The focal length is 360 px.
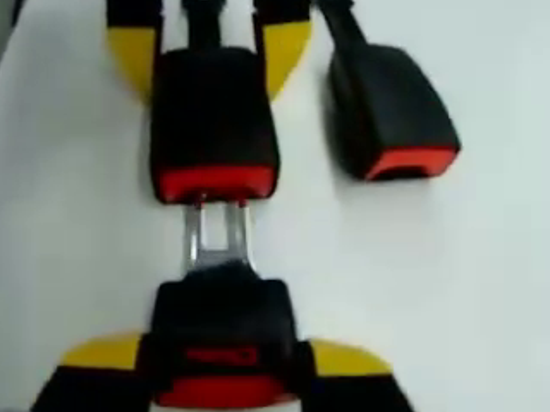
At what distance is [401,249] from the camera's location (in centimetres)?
16.0

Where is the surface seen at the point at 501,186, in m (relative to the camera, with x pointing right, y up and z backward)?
(0.135, 0.009, -0.186)

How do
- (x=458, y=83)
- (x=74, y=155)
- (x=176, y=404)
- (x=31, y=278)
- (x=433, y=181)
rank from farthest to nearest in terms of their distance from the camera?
(x=458, y=83), (x=433, y=181), (x=74, y=155), (x=31, y=278), (x=176, y=404)

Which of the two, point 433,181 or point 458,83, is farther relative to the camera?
point 458,83

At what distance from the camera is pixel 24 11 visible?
0.598ft

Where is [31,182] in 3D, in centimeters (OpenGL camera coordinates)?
(-11.2, 1.0, -14.2)

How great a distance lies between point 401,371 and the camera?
5.50 inches

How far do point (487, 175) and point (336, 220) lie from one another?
104mm

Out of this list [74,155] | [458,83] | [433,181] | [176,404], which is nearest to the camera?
[176,404]

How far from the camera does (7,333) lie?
0.380ft

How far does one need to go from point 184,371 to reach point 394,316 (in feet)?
0.299

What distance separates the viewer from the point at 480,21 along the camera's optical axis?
253 millimetres

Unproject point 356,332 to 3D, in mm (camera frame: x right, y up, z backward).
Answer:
(35, -52, -143)

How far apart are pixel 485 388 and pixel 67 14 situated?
32.4 cm

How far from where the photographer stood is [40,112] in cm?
15.6

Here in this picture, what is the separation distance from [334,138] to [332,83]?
0.098 ft

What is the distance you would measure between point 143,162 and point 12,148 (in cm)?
7.2

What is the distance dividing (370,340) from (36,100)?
20.2 cm

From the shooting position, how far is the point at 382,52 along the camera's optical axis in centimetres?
17.2

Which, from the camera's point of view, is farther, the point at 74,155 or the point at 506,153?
the point at 506,153

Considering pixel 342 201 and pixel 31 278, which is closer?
pixel 31 278

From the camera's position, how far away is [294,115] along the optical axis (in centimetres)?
17.7

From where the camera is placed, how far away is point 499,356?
0.149 m
